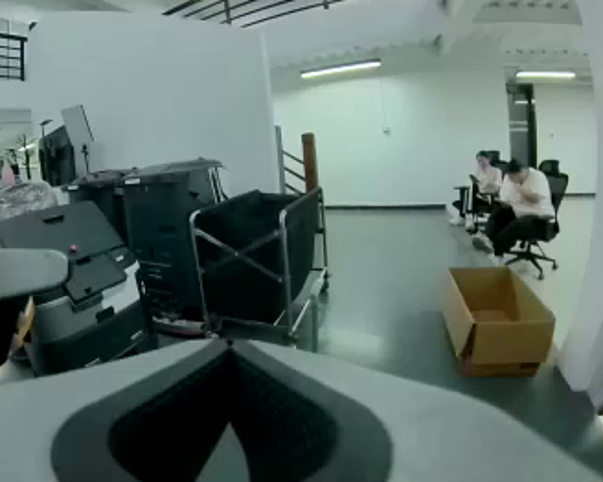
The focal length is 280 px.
The spot at pixel (41,114) lies at roughly 8 feet from the camera.
Measured from the camera, the spot at pixel (35,81) is 7 feet away.
The range from the camera to the spot at pixel (466,203) is 11 feet.
